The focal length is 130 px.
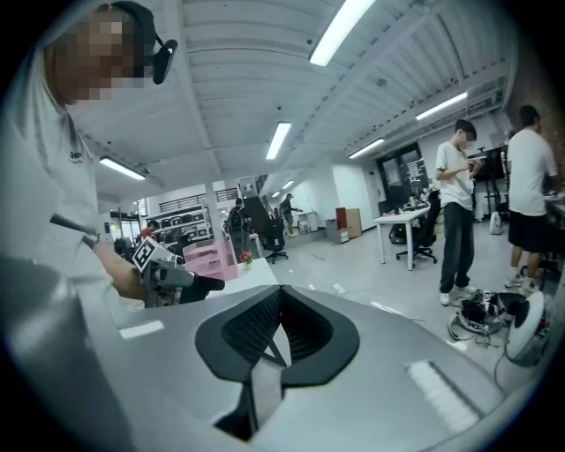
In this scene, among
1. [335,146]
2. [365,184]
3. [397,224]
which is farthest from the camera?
[365,184]

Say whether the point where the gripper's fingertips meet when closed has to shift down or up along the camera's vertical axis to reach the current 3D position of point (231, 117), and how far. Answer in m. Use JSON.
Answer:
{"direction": "up", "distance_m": 1.763}

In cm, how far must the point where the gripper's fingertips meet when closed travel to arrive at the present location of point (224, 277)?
90.9

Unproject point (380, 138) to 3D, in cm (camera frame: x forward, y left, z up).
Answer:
(257.1, -242.7, 200.6)

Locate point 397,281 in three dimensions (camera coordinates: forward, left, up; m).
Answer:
(1.314, -1.471, -0.790)

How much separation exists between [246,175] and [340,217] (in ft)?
10.540

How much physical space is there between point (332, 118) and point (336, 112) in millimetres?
196

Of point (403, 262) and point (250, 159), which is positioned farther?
point (250, 159)

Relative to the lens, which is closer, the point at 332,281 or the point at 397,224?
the point at 332,281

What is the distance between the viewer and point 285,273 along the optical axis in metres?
2.537

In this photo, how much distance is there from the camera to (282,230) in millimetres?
3278

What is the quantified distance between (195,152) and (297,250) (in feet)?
12.159

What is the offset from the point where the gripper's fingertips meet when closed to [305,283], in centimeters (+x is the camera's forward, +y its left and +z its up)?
(187.3, -36.1, -96.2)

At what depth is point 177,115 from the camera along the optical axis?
1402 mm

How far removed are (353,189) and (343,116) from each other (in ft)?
7.854

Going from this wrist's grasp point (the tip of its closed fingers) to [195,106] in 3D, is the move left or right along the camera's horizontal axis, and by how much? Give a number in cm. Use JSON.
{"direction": "left", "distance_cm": 109.9}

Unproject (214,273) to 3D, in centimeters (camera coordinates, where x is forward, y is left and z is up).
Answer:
(82.9, 46.9, -37.0)

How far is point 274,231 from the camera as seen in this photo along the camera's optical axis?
3146 millimetres

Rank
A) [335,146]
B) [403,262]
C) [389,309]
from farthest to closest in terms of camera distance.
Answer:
[335,146] > [403,262] > [389,309]

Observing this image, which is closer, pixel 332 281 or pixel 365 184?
pixel 332 281

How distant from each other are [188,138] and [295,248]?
4.010 metres

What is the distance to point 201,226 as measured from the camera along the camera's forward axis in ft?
11.116

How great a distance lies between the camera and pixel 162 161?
2.020 metres

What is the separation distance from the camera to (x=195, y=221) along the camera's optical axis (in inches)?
131.27

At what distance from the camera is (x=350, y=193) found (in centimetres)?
398.6

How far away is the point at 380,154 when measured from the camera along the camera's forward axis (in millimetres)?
3810

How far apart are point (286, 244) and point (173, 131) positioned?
13.701 feet
